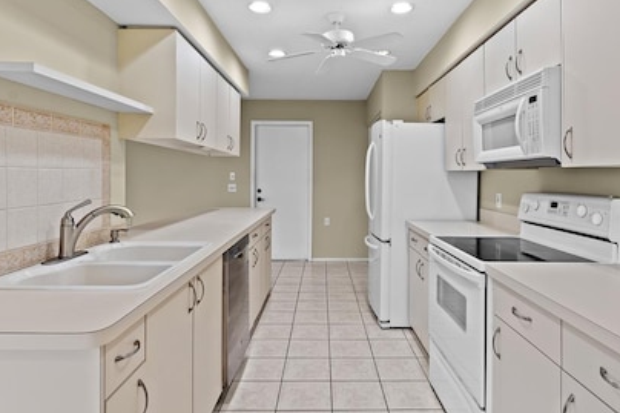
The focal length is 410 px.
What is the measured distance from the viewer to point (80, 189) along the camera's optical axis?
2149 mm

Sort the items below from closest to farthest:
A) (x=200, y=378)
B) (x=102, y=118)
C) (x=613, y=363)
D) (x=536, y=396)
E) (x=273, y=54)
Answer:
(x=613, y=363) < (x=536, y=396) < (x=200, y=378) < (x=102, y=118) < (x=273, y=54)

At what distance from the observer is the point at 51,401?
3.54ft

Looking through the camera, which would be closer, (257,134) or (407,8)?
(407,8)

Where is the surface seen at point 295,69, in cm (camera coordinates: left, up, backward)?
(15, 150, -436)

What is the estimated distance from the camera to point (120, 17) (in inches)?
91.9

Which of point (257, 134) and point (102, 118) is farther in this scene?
point (257, 134)

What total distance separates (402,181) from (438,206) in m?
0.37

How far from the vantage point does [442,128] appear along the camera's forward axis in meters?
3.35

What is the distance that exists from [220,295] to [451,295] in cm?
124

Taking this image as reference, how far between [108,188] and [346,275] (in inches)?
139

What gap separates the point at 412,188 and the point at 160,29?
2216mm

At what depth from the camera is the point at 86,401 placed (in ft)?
3.54

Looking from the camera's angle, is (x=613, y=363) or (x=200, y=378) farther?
(x=200, y=378)

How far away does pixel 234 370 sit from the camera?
8.54ft

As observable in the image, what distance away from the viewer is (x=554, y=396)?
1288 mm

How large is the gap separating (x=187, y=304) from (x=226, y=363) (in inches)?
31.5

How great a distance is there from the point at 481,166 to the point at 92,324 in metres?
2.37

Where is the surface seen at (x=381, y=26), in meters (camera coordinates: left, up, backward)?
(-0.56, 1.41, -3.07)

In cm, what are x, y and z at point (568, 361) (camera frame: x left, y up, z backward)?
(-77, -45, -121)

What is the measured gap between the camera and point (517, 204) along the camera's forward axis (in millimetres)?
2711

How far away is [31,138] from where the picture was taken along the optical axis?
176cm

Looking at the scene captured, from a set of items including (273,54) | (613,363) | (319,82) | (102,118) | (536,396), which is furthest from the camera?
(319,82)
